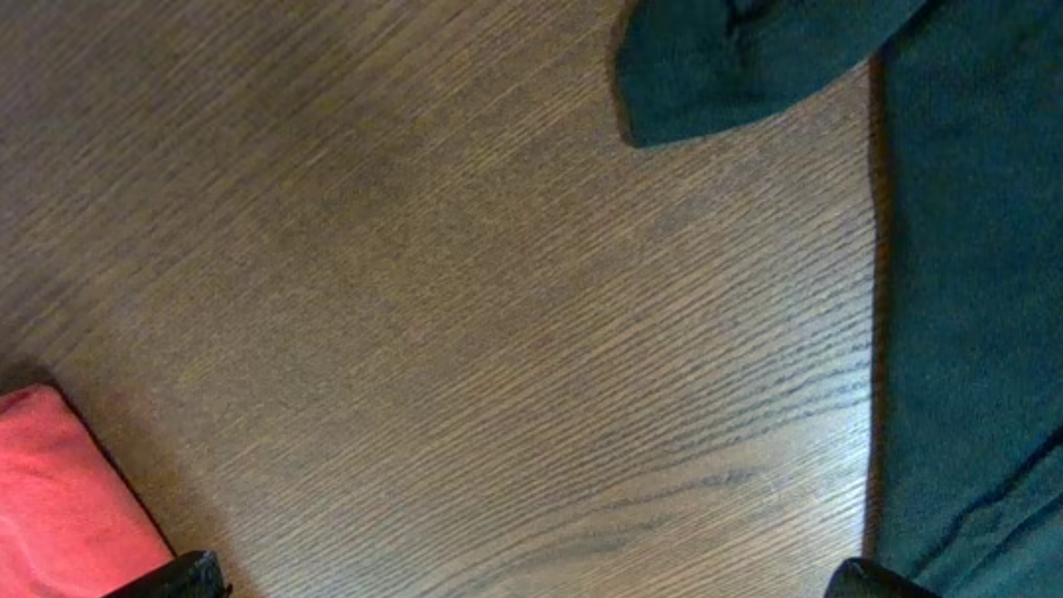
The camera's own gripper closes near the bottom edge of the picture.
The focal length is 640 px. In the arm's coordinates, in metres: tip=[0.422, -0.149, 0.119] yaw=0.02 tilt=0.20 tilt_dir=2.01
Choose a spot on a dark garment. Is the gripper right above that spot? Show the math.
Dark garment: pixel (1024, 297)
Where the gripper would land: (557, 367)
Error right in the picture ~ 0.144 m
Error up in the picture ~ 0.027 m
Picture right, in the arm's axes = (cos(yaw), sin(yaw)) = (cos(0.02), sin(0.02)) = (1.000, 0.020)
Picture up, in the arm's axes = (-sin(yaw), cos(yaw)) = (-0.020, 1.000)
Move = error right * picture right + error up * picture up = 0.144 * (1.000, 0.020) + 0.027 * (-0.020, 1.000) = (0.143, 0.030) m
Target = tip + move = (0.422, -0.149) + (0.143, 0.030) = (0.565, -0.119) m
Distance to move = sqrt(0.143**2 + 0.030**2) = 0.146 m
Lined up (within 0.02 m)? 0.146 >= 0.02, so no
